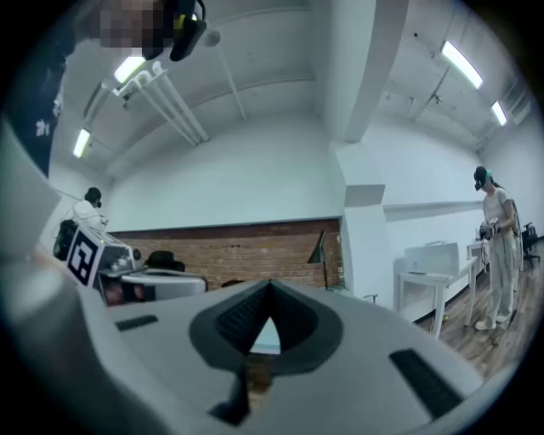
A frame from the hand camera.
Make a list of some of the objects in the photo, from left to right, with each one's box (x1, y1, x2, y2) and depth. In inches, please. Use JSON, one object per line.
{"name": "black cap", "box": [144, 251, 185, 272], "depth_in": 40.7}
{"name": "black desk lamp", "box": [307, 231, 328, 290], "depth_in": 35.3}

